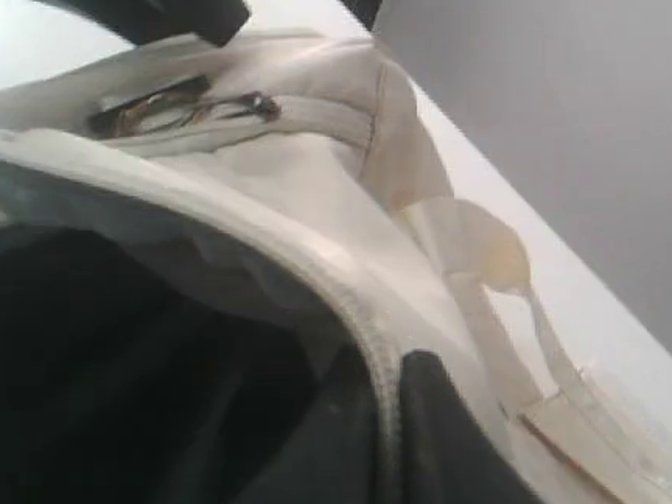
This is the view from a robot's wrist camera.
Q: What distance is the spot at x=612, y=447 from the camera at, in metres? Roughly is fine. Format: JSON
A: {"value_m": 0.45}
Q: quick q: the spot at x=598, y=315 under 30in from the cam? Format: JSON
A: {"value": true}
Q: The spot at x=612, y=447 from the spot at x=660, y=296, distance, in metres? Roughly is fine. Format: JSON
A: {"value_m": 0.25}
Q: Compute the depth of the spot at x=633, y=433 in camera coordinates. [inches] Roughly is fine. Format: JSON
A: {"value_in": 18}
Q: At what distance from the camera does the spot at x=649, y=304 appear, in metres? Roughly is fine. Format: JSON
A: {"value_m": 0.66}
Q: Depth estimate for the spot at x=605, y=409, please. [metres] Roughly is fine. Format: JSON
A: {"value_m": 0.47}
